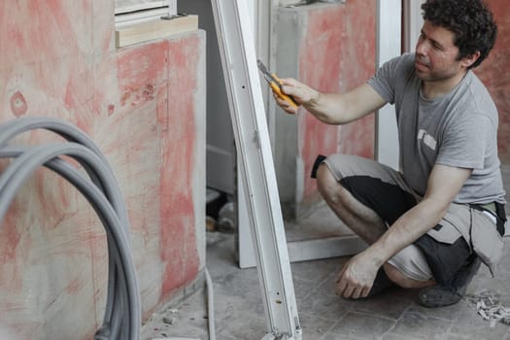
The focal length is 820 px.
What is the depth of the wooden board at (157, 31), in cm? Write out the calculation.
Opposite edges: (115, 38), (198, 19)
True size ≈ 27.1 cm
Size in pixels = √((198 − 115)² + (38 − 19)²) = 85 px
Distance from the camera = focal length × true size / size in pixels = 820 × 27.1 / 85 = 261.4 cm
